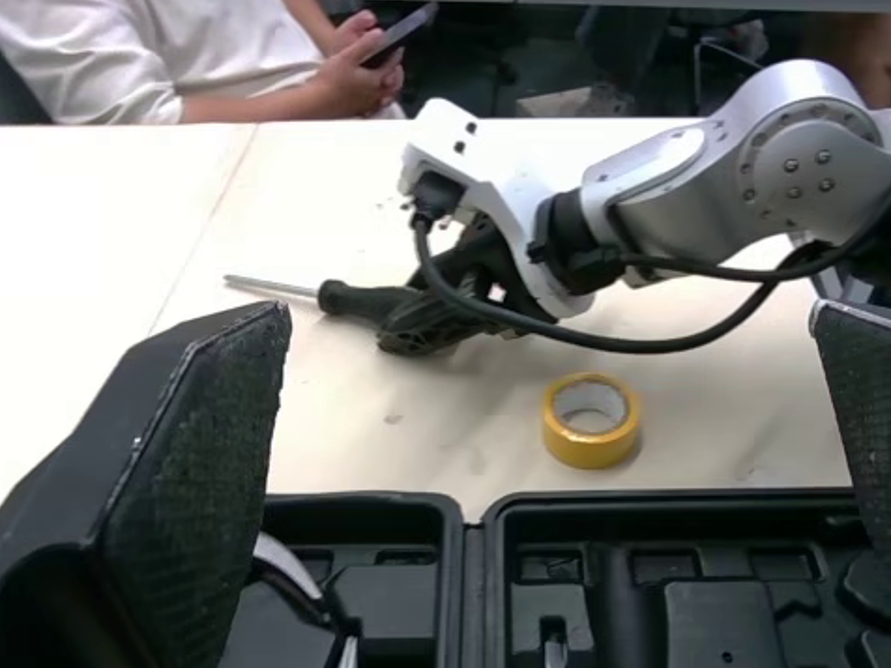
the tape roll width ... 1.8 in
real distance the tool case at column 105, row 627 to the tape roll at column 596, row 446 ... 11.6 in
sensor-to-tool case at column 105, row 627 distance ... 2.3 in
